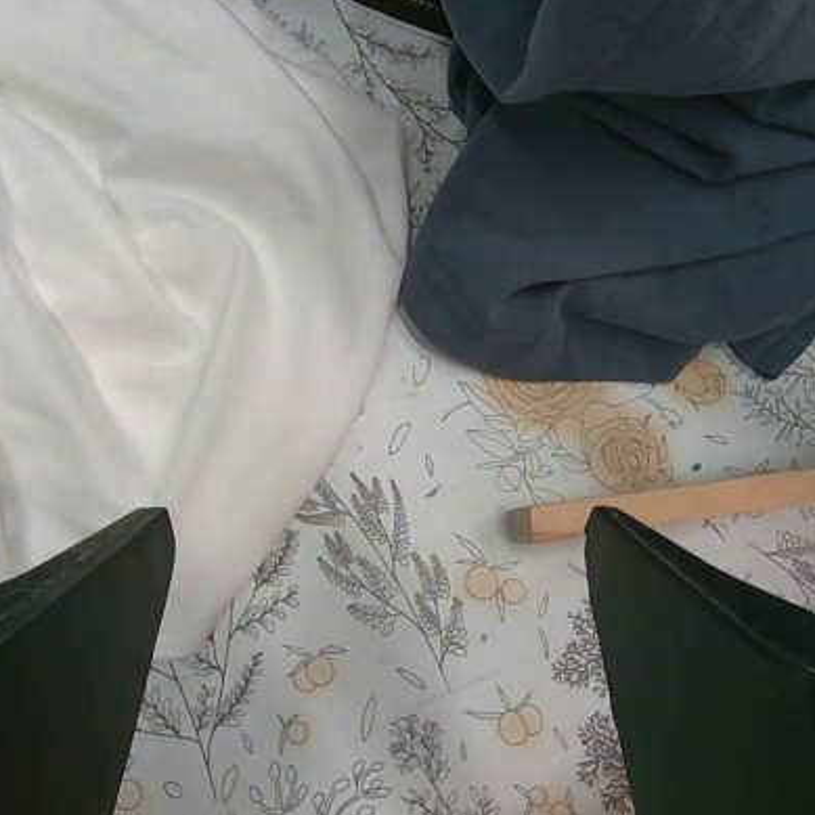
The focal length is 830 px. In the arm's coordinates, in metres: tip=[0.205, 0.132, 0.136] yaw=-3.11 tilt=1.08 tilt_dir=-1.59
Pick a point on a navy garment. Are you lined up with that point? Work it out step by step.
Navy garment: at (707, 139)
Where the gripper would land if lowered straight down: (345, 558)
Offset right in the picture: about 0.104 m
Offset up in the picture: about 0.123 m
Picture right, in the arm's axes = (cos(yaw), sin(yaw)) = (cos(-3.11), sin(-3.11)) = (-1.000, -0.032)
Picture up, in the arm's axes = (-sin(yaw), cos(yaw)) = (0.032, -1.000)
Move = offset right * picture right + offset up * picture up = 0.104 * (-1.000, -0.032) + 0.123 * (0.032, -1.000) = (-0.100, -0.126) m
New position = tip + move = (0.205, 0.132) + (-0.100, -0.126) = (0.105, 0.006) m
Length of the move = sqrt((-0.100)^2 + (-0.126)^2) = 0.161 m
Lined up (within 0.02 m)? 0.161 >= 0.02, so no
